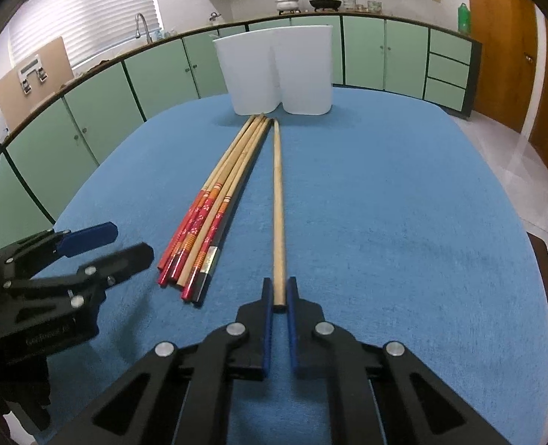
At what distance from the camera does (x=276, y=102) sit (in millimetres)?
286

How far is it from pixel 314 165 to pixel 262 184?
5.0cm

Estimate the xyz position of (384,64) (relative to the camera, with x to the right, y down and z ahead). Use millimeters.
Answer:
(898, -1315, 1389)

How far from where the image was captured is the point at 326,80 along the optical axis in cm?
23.4

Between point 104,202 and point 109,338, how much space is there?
17.4 centimetres

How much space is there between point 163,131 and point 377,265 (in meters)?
0.36

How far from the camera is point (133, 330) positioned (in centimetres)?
11.7

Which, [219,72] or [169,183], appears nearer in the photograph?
[169,183]

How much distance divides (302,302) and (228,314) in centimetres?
4.9

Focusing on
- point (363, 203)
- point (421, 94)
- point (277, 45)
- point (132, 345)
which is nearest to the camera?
point (132, 345)

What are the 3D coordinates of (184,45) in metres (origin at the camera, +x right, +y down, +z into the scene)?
(-0.642, -1.268, 1.180)

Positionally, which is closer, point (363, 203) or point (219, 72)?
point (363, 203)

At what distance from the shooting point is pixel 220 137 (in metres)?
0.26

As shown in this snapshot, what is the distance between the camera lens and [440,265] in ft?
0.38

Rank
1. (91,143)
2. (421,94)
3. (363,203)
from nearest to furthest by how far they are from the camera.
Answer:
(363,203), (91,143), (421,94)

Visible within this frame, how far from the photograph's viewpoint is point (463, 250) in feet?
0.39

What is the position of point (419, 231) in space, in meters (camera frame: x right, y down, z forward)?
(0.101, 0.005, 0.136)

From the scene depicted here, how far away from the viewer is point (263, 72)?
0.24 meters

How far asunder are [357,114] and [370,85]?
6.103 feet

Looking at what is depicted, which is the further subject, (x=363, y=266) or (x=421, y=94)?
(x=421, y=94)

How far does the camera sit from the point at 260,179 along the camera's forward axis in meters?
0.19

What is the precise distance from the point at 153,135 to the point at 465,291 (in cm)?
43.0

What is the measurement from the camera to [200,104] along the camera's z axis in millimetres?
382
